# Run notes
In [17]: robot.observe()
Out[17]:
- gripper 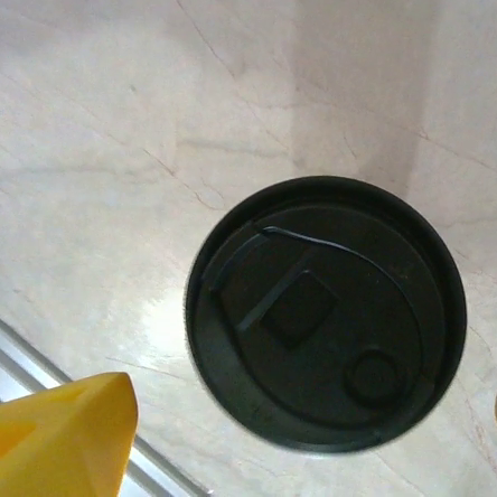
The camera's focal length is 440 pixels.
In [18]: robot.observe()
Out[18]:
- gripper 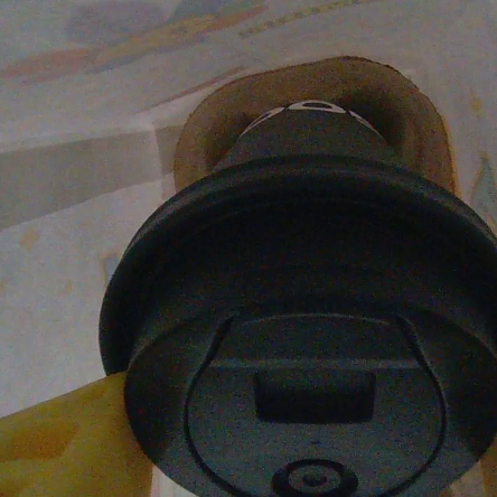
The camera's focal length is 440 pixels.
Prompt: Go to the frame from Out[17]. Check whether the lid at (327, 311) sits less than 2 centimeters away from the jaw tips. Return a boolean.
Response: false

